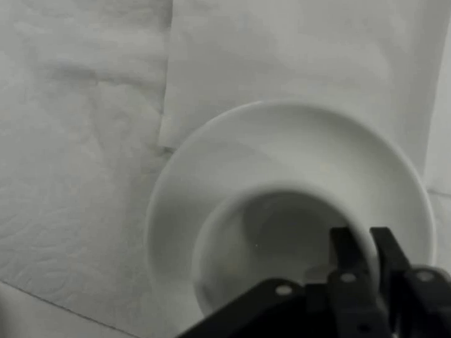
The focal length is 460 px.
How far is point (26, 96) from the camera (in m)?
0.212
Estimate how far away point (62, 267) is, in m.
0.217
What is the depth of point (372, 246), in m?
0.157
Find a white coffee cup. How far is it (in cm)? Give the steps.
Pixel: (262, 241)
Edge pixels: (192, 257), (366, 226)
Size in the image = sqrt((366 - 192)**2 + (257 - 226)**2) = 177 px
True size ~ 7.4 cm
Depth = focal length * true size / size in the image = 460 * 7.4 / 177 = 19.2 cm
